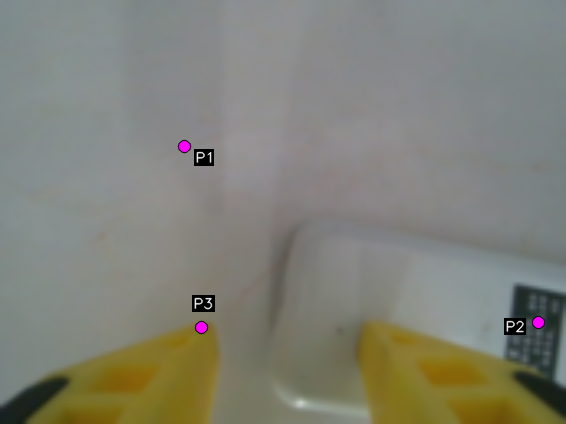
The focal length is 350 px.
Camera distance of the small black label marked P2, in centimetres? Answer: 10.0 cm.
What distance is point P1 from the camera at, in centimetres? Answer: 10.6 cm.
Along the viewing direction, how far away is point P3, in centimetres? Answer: 8.8 cm.
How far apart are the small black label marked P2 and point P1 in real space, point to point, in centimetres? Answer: 11.7 cm.
